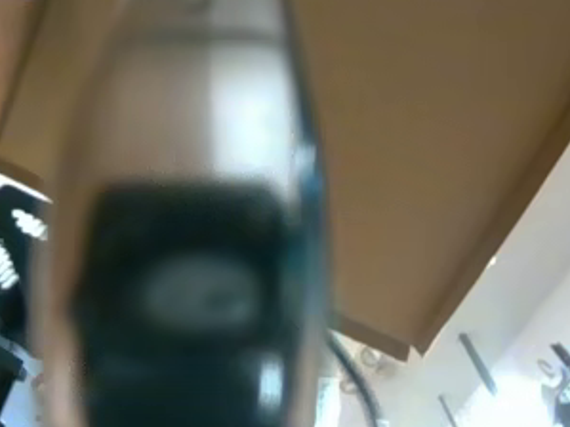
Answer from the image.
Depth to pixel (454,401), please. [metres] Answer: 3.050m.
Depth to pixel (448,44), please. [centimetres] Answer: 88.1cm.
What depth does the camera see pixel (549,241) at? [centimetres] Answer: 268.6cm.
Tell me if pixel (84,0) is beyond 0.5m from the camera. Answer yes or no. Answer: Yes.
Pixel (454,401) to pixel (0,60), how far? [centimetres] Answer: 280.8cm.
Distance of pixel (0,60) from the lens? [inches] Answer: 28.7in.
